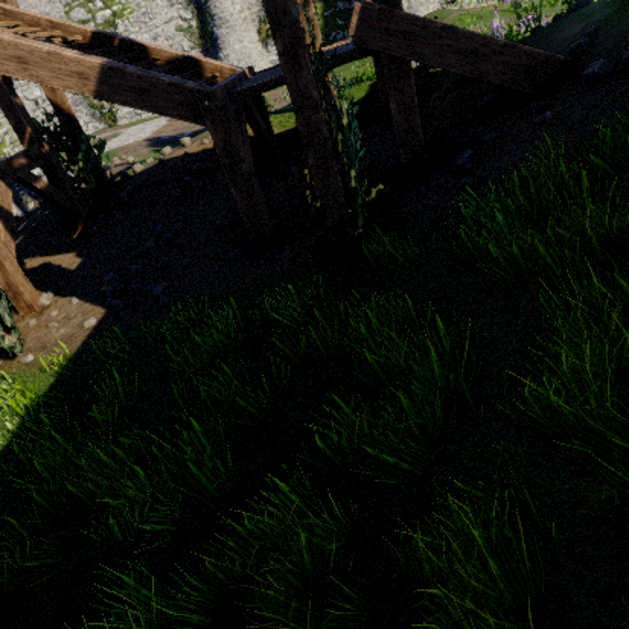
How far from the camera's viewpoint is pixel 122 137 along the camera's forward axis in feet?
85.5

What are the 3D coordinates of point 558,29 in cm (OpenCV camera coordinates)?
(424, -490, 922)

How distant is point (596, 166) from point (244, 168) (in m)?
4.90

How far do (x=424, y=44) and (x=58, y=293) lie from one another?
7976 mm

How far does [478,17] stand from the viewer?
20066mm

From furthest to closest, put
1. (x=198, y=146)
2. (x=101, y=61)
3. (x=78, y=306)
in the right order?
(x=198, y=146) → (x=78, y=306) → (x=101, y=61)

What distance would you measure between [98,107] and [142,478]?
34.7 m

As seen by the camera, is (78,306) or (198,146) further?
(198,146)

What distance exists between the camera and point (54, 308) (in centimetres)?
934

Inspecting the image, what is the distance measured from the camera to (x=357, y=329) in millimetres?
5352

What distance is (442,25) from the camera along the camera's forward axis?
7.10 metres

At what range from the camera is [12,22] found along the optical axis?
378 inches

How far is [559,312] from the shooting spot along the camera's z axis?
3.69 meters

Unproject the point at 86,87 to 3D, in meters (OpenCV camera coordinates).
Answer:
(-3.45, -3.35, 7.58)

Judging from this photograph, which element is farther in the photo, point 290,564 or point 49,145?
point 49,145

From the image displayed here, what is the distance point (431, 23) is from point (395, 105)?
1.08 meters

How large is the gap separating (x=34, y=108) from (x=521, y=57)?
115 feet

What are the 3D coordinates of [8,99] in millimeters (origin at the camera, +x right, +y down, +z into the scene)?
(-6475, -4444, 10569)

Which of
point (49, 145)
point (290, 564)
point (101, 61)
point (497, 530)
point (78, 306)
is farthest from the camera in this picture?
point (49, 145)

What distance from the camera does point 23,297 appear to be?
9315 mm

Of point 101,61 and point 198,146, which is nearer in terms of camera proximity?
point 101,61

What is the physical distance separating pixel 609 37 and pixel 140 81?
259 inches

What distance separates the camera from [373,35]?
7.18m
